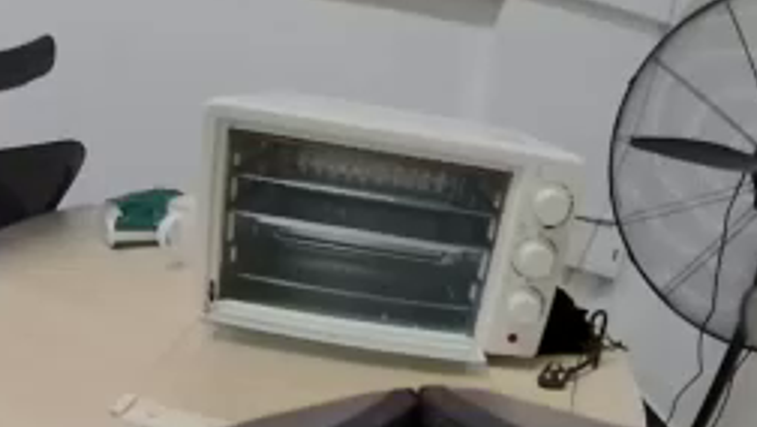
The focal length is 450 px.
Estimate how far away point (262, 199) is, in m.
0.51
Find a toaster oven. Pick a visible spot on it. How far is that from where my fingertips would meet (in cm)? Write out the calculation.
Where the fingertips would meet: at (433, 382), depth ≈ 11.0 cm
Toaster oven: at (380, 227), depth ≈ 53.4 cm
Ahead = object depth - fingertip depth = 53.4 - 11.0 = 42.4 cm
Right of the fingertips ≈ -3.5 cm
Down from the fingertips ≈ 1.0 cm
Straight-line distance = sqrt(ahead^2 + right^2 + down^2) = sqrt(42.4^2 + (-3.5)^2 + 1.0^2) = 42.6 cm
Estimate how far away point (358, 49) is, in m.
1.51
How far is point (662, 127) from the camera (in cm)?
91.7
